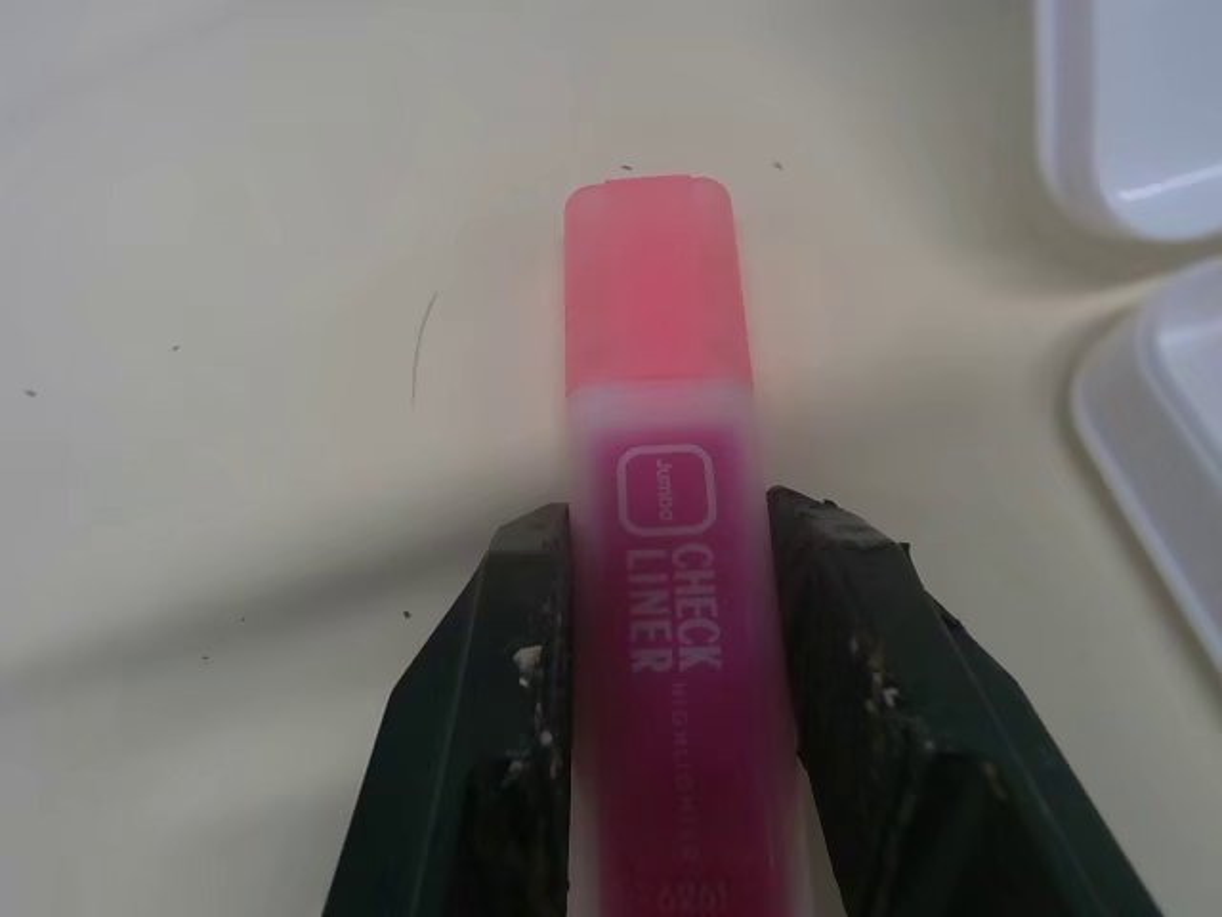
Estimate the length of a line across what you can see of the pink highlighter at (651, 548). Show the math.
Actual size ≈ 2.1 cm
Opposite edges: (577, 550), (768, 545)
Size in the image = sqrt((768 - 577)^2 + (550 - 545)^2) = 191 px
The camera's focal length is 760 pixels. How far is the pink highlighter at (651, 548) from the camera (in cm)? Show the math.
Depth = focal length * actual size / size in the image = 760 * 2.1 / 191 = 8.4 cm
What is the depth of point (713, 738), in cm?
7.7
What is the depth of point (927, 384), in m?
0.10
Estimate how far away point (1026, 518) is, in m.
0.10
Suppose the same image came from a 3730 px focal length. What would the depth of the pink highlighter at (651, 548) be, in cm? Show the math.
Depth = focal length * actual size / size in the image = 3730 * 2.1 / 191 = 41.0 cm
